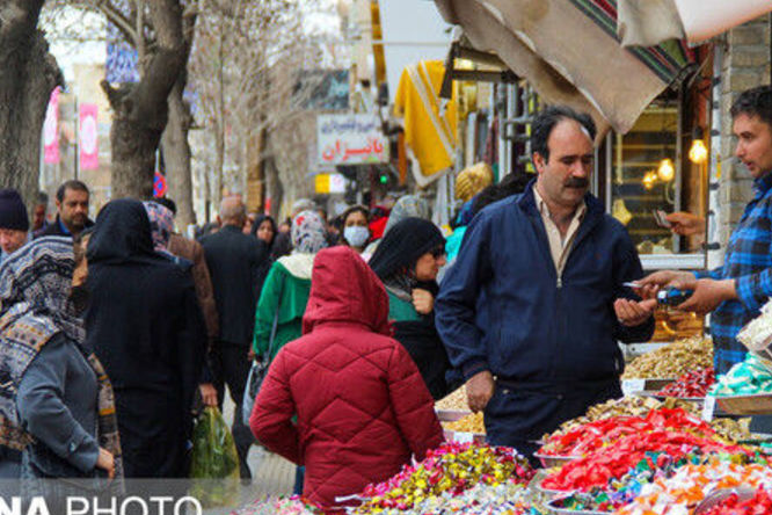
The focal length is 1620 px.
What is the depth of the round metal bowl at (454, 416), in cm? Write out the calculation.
Edges: (436, 414), (472, 414)
Actual size ≈ 19.3 cm
Apparent size = 472 - 436 = 36 px
Distance from the camera = focal length × actual size / apparent size = 1620 × 19.3 / 36 = 868.5 cm
